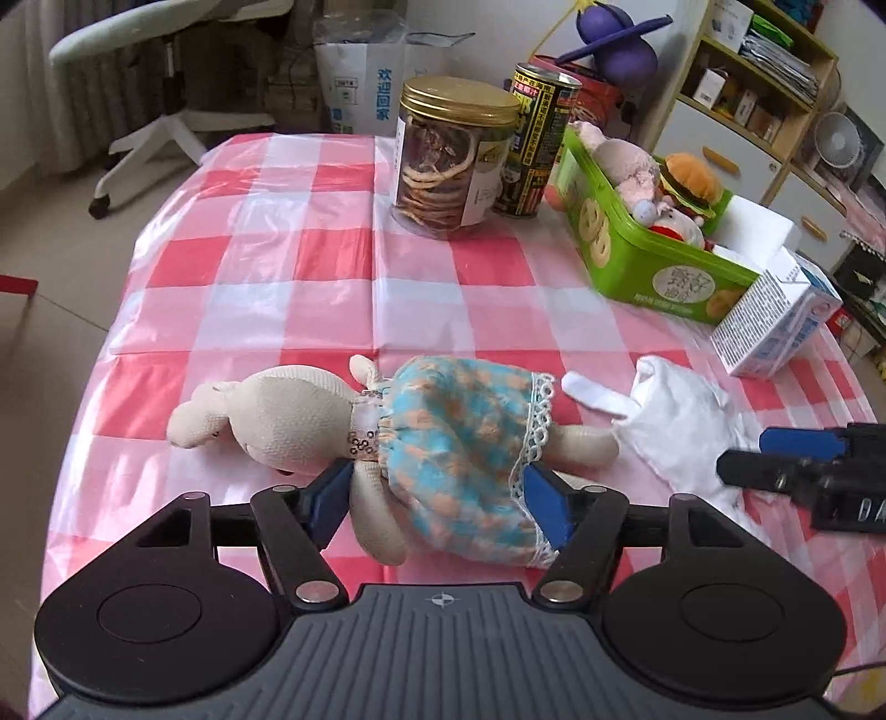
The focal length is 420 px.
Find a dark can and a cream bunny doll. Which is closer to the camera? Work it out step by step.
Dark can: at (546, 93), depth ≈ 24.4 cm
Cream bunny doll: at (441, 438), depth ≈ 14.0 cm
Comparison: 14.0 < 24.4
Closer: cream bunny doll
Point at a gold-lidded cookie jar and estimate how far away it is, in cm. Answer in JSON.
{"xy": [457, 126], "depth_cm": 22.7}
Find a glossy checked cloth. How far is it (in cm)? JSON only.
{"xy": [278, 256], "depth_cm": 25.9}
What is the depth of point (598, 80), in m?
0.836
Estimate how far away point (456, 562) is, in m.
0.164
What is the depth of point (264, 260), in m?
0.256
